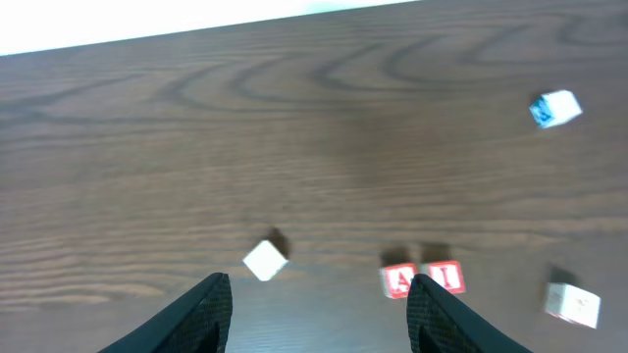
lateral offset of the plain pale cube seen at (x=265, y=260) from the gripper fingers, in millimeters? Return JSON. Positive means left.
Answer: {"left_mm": 52}
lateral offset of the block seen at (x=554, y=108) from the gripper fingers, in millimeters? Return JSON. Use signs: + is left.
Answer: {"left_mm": -274}
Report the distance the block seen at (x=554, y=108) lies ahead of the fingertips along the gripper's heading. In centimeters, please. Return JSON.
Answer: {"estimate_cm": 29.1}
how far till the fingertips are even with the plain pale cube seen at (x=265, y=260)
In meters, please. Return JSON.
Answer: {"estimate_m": 0.185}
